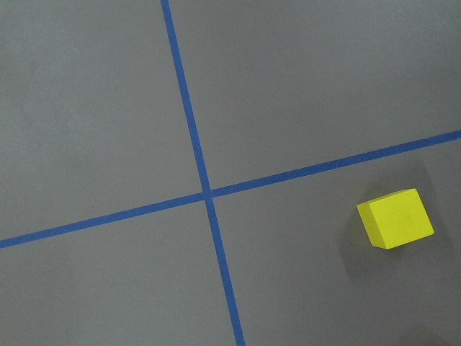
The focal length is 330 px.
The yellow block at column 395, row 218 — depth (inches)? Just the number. 13.5
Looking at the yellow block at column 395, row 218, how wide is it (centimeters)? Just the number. 6.7
